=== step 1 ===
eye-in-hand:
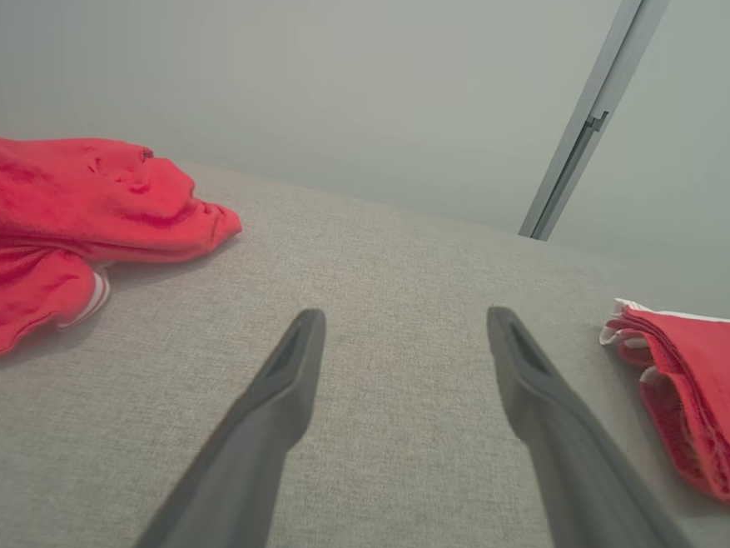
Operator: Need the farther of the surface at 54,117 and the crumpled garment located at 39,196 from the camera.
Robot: The surface at 54,117.
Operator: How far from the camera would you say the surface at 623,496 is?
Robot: Approximately 5 cm.
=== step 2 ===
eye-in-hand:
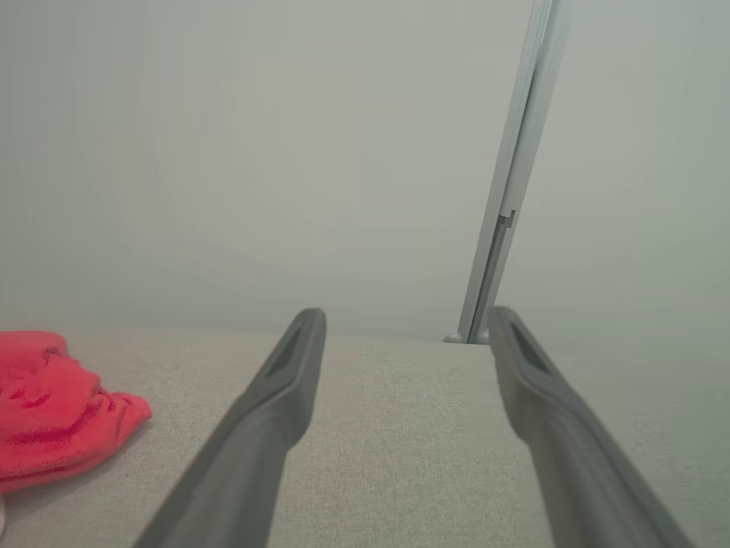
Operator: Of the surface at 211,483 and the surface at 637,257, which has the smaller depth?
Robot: The surface at 211,483.
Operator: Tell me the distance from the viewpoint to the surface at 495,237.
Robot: Approximately 77 cm.
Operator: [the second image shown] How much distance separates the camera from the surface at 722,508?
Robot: Approximately 28 cm.
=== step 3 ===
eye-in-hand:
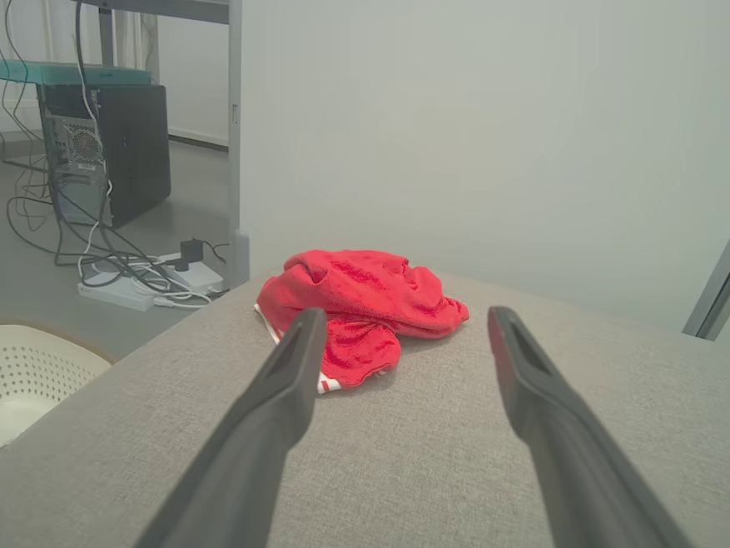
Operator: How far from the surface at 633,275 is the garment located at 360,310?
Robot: Approximately 63 cm.
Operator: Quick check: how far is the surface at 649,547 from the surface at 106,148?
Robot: Approximately 163 cm.
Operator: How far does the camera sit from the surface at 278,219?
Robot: Approximately 91 cm.
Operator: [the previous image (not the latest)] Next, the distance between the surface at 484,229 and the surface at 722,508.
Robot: Approximately 54 cm.
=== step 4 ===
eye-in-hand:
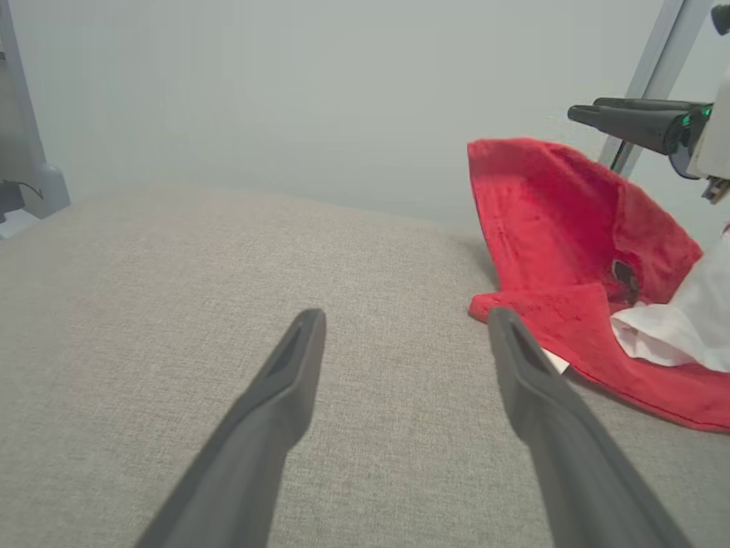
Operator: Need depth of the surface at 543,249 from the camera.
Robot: Approximately 34 cm.
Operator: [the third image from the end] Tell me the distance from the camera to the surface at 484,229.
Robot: Approximately 75 cm.
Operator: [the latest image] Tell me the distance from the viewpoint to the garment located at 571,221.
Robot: Approximately 34 cm.
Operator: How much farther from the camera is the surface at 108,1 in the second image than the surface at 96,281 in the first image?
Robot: 32 cm.
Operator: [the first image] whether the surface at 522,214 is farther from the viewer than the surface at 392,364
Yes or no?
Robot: Yes.
